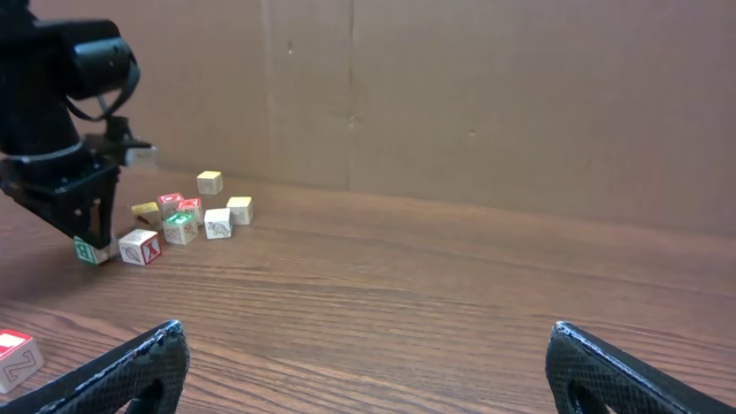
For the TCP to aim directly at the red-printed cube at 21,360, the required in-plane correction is 26.9 cm to the left and 15.9 cm down.
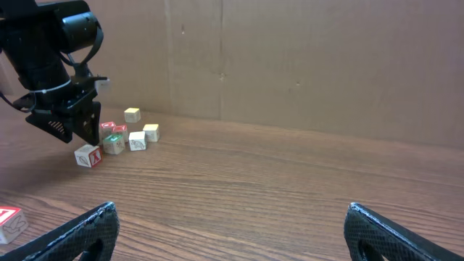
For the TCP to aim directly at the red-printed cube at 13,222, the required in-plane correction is 26.9 cm to the left and 15.3 cm down.
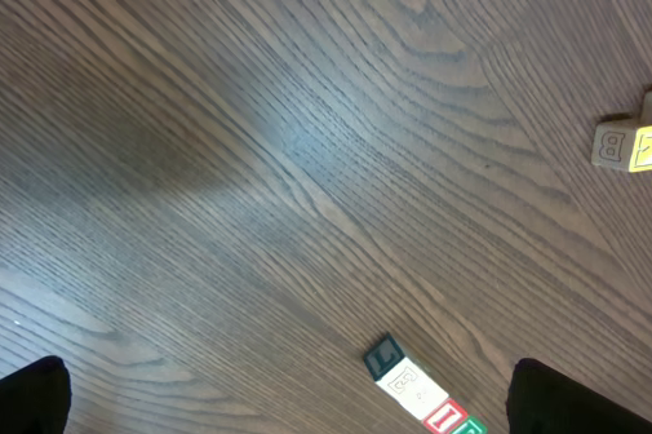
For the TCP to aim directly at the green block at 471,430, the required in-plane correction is 15.4 cm to the right and 22.1 cm down.
